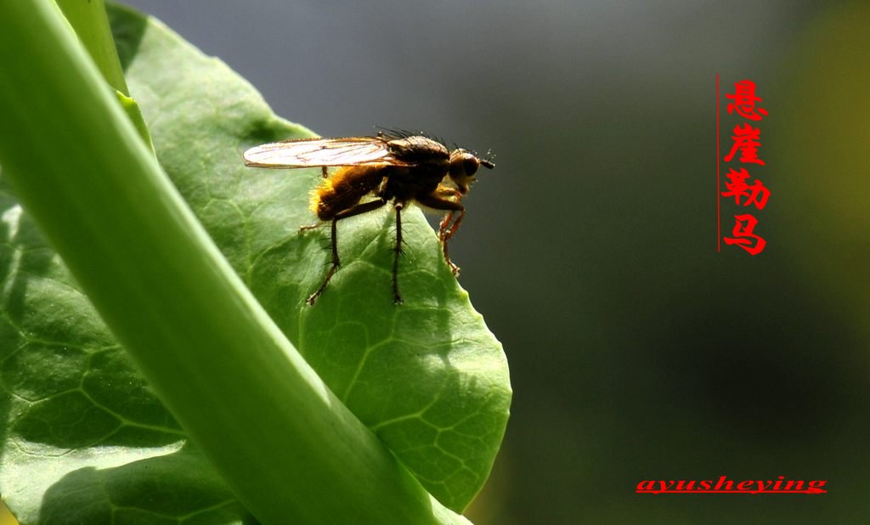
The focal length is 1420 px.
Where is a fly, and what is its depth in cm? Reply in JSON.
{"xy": [378, 180], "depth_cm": 6.4}
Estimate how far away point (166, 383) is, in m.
0.042
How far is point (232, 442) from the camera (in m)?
0.042
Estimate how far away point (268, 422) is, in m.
0.042
